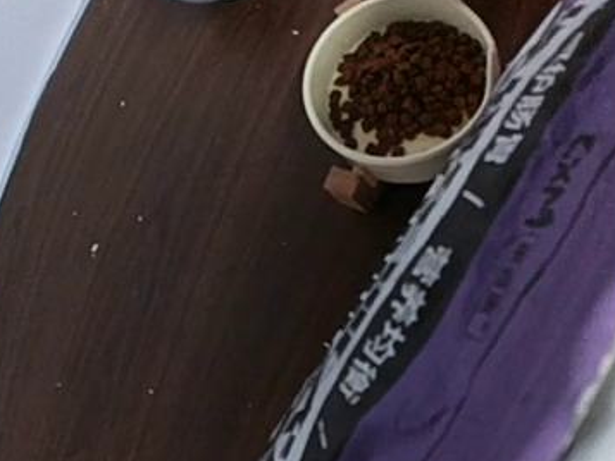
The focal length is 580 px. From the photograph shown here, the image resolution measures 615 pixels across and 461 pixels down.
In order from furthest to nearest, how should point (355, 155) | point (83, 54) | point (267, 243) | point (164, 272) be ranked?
1. point (83, 54)
2. point (164, 272)
3. point (267, 243)
4. point (355, 155)

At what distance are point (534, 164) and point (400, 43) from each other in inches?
11.81

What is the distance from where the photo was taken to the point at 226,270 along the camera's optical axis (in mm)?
428

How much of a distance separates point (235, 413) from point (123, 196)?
0.216m

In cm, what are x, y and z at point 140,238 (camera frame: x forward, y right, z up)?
(47.1, -13.9, -0.5)

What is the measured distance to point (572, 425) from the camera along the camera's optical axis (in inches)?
2.38

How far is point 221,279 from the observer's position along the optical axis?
428 mm

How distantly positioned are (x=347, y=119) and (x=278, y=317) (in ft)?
0.473

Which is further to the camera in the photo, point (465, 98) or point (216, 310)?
point (216, 310)

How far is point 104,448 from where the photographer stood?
17.22 inches

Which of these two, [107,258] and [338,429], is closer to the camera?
[338,429]

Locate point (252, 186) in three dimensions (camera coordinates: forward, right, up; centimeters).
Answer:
(43.6, -4.1, 3.3)

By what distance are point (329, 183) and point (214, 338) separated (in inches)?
5.80

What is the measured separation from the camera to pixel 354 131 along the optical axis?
38.3cm

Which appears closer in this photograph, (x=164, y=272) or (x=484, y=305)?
(x=484, y=305)

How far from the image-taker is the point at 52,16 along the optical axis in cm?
58.9

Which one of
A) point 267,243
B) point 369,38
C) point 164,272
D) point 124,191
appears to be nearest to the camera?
point 369,38

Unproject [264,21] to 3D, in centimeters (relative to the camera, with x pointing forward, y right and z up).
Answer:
(47.4, -3.7, 17.9)

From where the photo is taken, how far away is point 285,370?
388 mm

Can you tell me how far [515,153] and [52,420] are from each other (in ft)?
1.610

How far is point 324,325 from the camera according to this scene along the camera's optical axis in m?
0.385

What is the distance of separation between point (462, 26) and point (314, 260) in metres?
0.188

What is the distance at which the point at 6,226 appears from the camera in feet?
1.829
